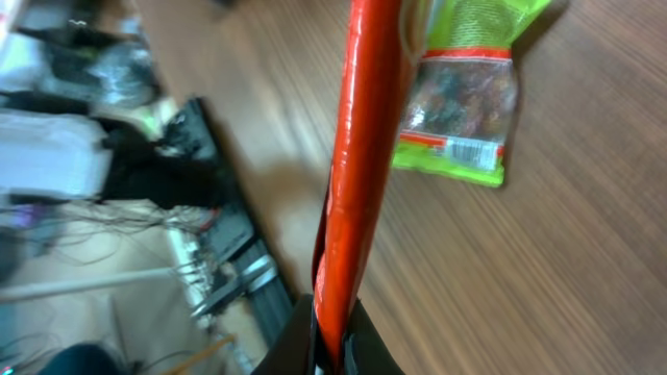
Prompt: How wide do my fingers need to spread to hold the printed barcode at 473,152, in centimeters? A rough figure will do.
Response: 2

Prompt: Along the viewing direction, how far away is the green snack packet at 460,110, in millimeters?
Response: 275

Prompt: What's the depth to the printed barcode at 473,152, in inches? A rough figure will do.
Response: 11

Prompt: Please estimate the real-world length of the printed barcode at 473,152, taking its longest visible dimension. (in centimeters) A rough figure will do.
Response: 4

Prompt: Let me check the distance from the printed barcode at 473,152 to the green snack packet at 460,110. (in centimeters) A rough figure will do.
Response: 4

